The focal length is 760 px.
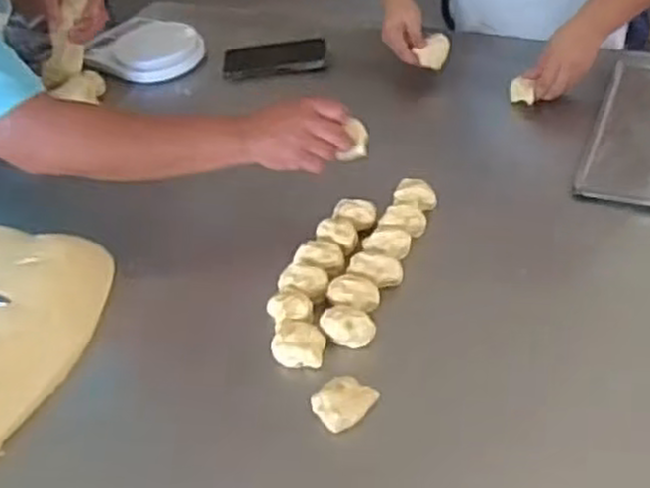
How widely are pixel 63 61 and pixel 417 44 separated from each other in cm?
53.2

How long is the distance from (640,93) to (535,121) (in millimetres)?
160

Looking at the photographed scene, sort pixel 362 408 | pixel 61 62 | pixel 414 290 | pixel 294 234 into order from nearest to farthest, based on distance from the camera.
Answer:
pixel 362 408
pixel 414 290
pixel 294 234
pixel 61 62

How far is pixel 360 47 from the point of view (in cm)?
127.6

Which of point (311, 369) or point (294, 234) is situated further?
point (294, 234)

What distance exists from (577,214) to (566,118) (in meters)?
0.208

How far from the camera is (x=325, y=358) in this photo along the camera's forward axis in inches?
31.66

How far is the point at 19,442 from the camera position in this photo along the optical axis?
2.578ft

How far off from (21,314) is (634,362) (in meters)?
0.659

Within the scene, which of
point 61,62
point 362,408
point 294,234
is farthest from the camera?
point 61,62

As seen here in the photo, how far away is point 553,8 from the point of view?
1.203 metres

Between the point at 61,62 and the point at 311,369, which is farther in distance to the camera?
the point at 61,62

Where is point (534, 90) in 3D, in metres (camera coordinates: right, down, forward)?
(0.309, -0.222, 1.092)

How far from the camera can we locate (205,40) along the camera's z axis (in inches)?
53.64

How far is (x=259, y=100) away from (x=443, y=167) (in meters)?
0.341

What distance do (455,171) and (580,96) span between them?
23.4 centimetres

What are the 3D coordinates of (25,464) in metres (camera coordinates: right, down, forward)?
(-0.291, 0.219, 0.769)

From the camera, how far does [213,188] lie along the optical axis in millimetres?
1042

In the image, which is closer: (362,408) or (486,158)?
(362,408)

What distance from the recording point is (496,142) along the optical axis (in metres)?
1.065

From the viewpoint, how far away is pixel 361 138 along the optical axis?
93.6cm

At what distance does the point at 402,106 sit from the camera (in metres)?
1.165

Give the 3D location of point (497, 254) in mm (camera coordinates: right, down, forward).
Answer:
(207, 14, 883)
